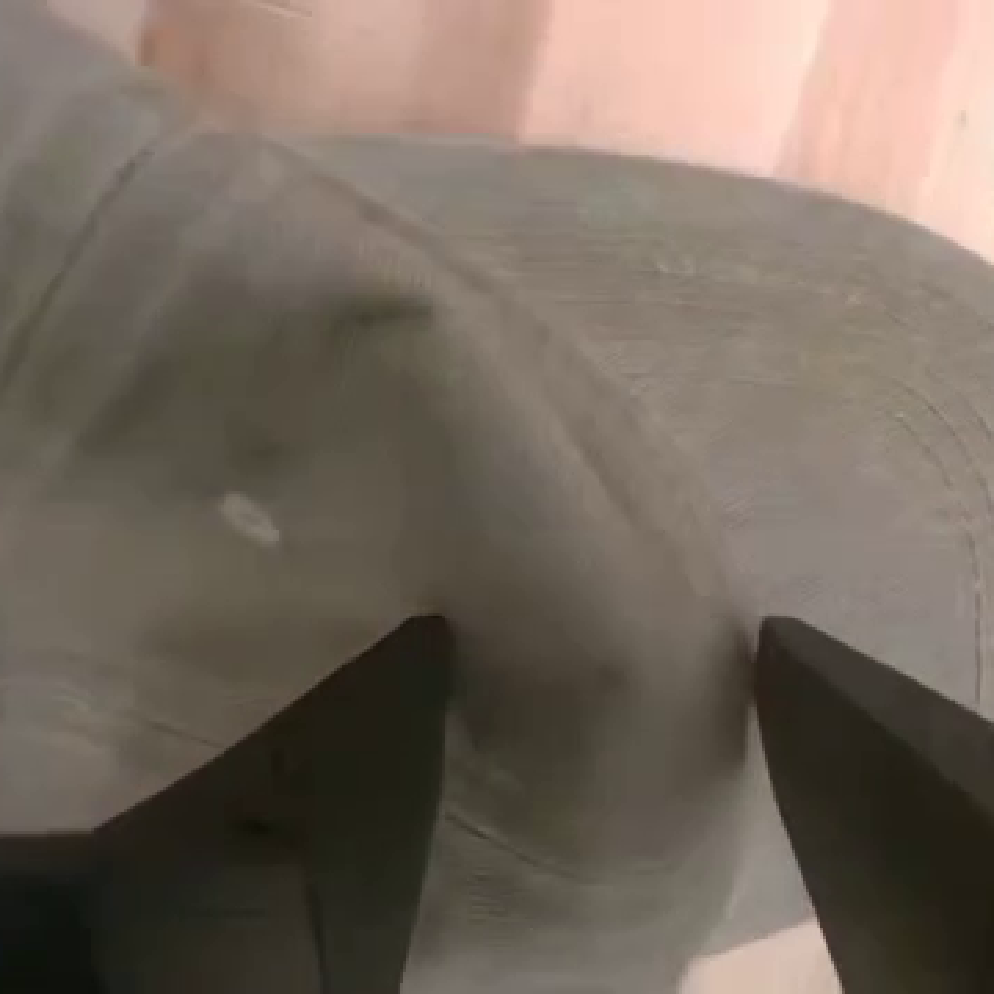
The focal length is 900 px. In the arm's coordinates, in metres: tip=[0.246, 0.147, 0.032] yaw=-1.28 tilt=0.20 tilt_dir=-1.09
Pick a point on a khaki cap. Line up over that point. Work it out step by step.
Khaki cap: at (561, 525)
Where the gripper would land: (583, 604)
Error right in the picture ~ -0.003 m
Error up in the picture ~ 0.011 m
Picture right, in the arm's axes = (cos(yaw), sin(yaw)) = (cos(-1.28), sin(-1.28)) = (0.287, -0.958)
Picture up, in the arm's axes = (-sin(yaw), cos(yaw)) = (0.958, 0.287)
Move = error right * picture right + error up * picture up = -0.003 * (0.287, -0.958) + 0.011 * (0.958, 0.287) = (0.010, 0.006) m
New position = tip + move = (0.246, 0.147) + (0.010, 0.006) = (0.256, 0.153) m
Length of the move = sqrt(0.010**2 + 0.006**2) = 0.012 m
Lined up before the move (within 0.02 m)? 0.012 < 0.02, so yes
